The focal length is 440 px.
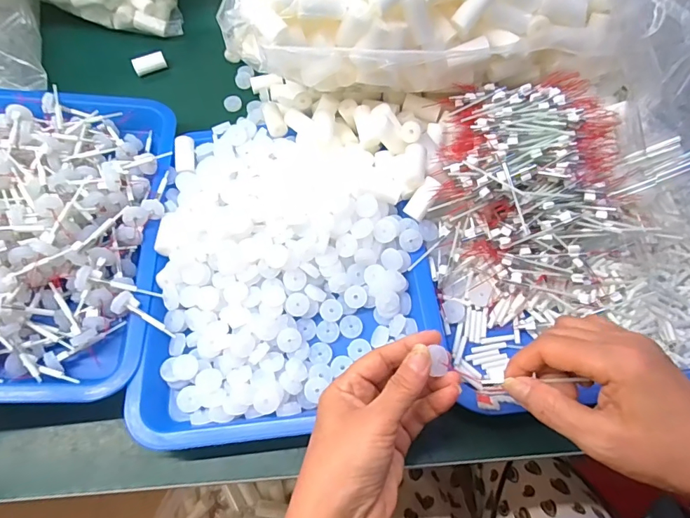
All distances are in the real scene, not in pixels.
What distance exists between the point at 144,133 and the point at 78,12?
0.270 meters

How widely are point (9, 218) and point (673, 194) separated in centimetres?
59.0

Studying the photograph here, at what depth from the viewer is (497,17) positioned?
0.404m

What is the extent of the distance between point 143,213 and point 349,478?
30.4 cm

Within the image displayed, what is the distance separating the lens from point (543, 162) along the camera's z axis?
391 millimetres

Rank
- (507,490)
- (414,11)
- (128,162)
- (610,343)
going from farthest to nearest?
(507,490), (128,162), (414,11), (610,343)

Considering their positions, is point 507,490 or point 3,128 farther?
point 507,490

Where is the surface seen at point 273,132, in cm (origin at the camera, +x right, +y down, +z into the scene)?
(-7.7, -13.6, 47.5)

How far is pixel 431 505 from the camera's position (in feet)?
1.691

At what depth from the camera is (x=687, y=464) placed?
225 mm

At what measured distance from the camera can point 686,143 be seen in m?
0.400

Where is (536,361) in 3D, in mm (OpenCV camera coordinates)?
(118, 63, 274)

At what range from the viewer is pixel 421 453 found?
35.8 centimetres

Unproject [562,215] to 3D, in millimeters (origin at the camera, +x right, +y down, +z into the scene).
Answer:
(190, -38, 388)

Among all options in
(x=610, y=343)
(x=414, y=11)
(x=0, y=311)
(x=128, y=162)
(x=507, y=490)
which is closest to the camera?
(x=610, y=343)

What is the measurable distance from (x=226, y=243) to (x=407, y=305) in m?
0.174

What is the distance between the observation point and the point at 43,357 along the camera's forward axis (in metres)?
0.367

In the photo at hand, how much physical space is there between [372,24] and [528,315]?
28.7cm

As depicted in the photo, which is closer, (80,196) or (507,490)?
(80,196)

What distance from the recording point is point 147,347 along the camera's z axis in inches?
14.93

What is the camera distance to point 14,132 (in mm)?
417

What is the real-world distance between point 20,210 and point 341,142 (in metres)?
0.291

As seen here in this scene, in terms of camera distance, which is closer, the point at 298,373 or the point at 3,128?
the point at 298,373
